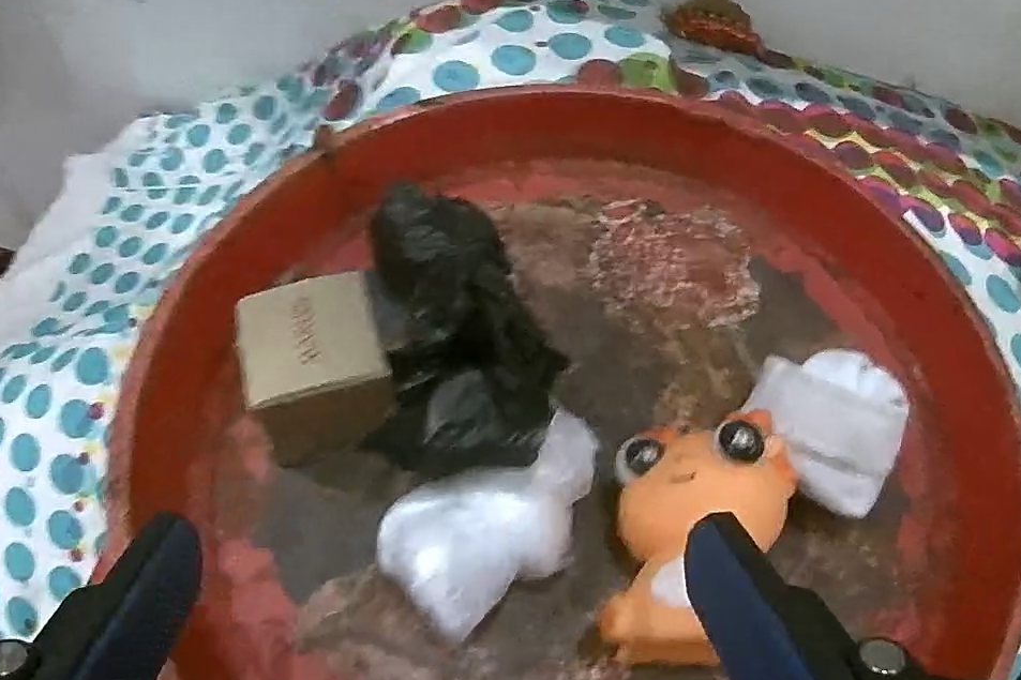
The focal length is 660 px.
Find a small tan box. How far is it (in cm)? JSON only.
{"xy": [317, 377], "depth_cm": 19.5}
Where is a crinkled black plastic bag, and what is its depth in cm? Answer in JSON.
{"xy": [478, 367], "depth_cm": 19.6}
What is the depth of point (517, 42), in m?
0.345
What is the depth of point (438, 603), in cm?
15.9
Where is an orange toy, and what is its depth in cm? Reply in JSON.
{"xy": [692, 473], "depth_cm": 17.1}
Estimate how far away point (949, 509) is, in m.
0.193
